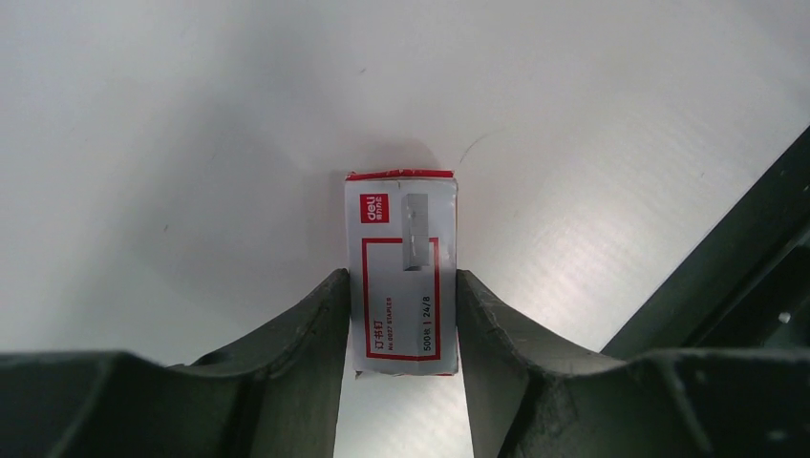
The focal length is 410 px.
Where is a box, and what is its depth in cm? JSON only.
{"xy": [401, 272], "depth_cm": 13.8}
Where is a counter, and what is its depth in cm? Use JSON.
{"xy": [190, 144], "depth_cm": 15.8}
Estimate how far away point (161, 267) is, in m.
0.164
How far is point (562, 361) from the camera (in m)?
0.070
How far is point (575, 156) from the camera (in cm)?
15.1
